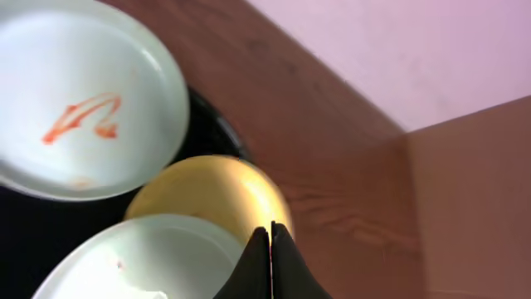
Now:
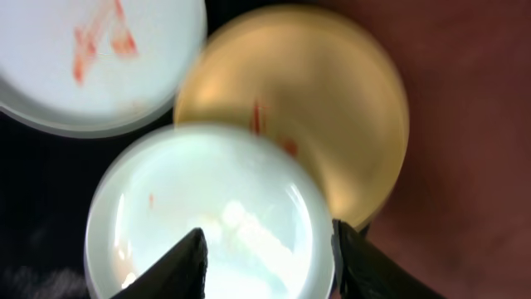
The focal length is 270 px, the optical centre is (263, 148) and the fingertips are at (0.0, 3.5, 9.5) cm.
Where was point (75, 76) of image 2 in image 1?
[46, 140]
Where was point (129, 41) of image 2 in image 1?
[111, 131]
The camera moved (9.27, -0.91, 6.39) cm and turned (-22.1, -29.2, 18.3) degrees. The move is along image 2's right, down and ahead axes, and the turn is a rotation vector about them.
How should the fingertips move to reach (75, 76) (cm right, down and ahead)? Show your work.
In image 1: (46, 140)
Lens distortion: small
Corrected for the turn = (46, 140) rotated by (22.1, 29.2, -18.3) degrees = (204, 82)
Disparity in x = 204 - 75 = 129 px
Pixels from centre = 204 - 263 = -59 px
Depth = (focal length * move right - pixels from centre * move ahead) / disparity = (270 * 9.27 - (-59) * 6.39) / 129 = (2502.9 - (-377.01)) / 129 = 2879.91 / 129 = 22.3 cm
Right of the camera: about -15.7 cm
Down from the camera: about -6.0 cm
Offset = (right, down, depth) - fingertips = (-15.7, -6.0, 22.3) - (0.0, 3.5, 9.5) = (-15.7, -9.5, 12.8) cm
Would closing now pinch that exact spot? no
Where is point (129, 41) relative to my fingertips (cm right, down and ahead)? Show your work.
In image 1: (111, 131)
Lens distortion: small
Corrected for the turn = (111, 131) rotated by (22.1, 29.2, -18.3) degrees = (243, 54)
Disparity in x = 243 - 129 = 114 px
Pixels from centre = 243 - 263 = -20 px
Depth = (focal length * move right - pixels from centre * move ahead) / disparity = (270 * 9.27 - (-20) * 6.39) / 114 = (2502.9 - (-127.8)) / 114 = 2630.7 / 114 = 23.1 cm
Right of the camera: about -11.6 cm
Down from the camera: about -9.3 cm
Offset = (right, down, depth) - fingertips = (-11.6, -9.3, 23.1) - (0.0, 3.5, 9.5) = (-11.6, -12.8, 13.6) cm
Would closing now pinch that exact spot? no
